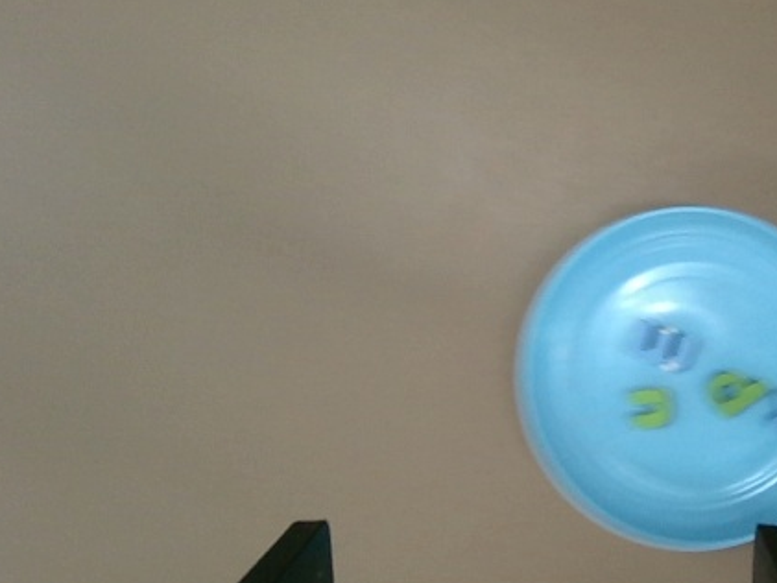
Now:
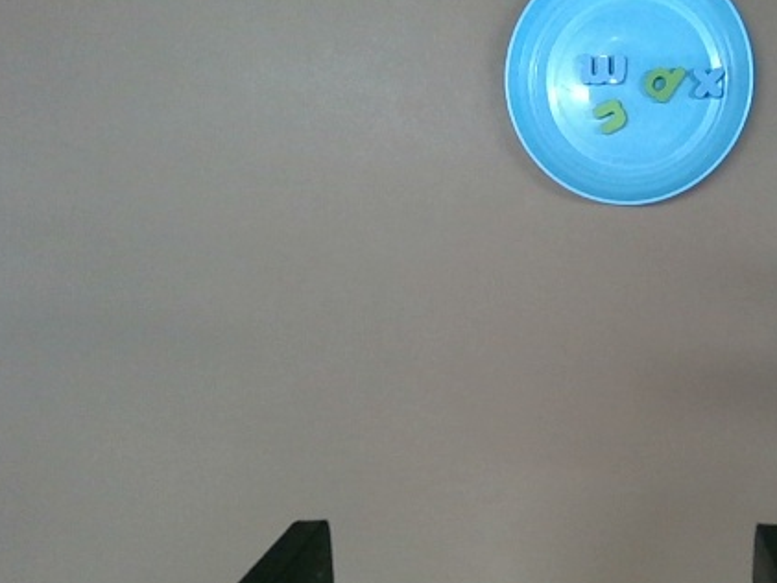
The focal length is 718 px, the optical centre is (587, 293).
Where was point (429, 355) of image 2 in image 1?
out of view
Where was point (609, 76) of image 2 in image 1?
[666, 358]
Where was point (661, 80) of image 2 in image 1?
[734, 388]
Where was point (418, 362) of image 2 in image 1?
out of view
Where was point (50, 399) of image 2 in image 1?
out of view
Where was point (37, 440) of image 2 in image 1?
out of view
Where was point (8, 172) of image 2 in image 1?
out of view
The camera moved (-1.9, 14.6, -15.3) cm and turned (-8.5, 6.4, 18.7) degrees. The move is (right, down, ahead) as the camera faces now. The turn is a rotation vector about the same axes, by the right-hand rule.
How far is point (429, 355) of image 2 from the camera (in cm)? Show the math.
Same point in image 1: out of view, so can't triangulate
Estimated depth ≈ 64.2 cm
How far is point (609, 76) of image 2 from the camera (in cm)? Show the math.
Same point in image 1: (666, 358)
Lens distortion: small
With the camera's turn undone = (666, 358) rotated by (8.5, -6.4, -18.7) degrees = (586, 237)
Shift in y = 237 - 76 = 161 px
Pixels from centre = 237 - 293 = -56 px
Depth = (focal length * move down - pixels from centre * move ahead) / shift = (718 * 14.6 - (-56) * (-15.3)) / 161 = (10482.8 - 856.8) / 161 = 9626 / 161 = 59.8 cm
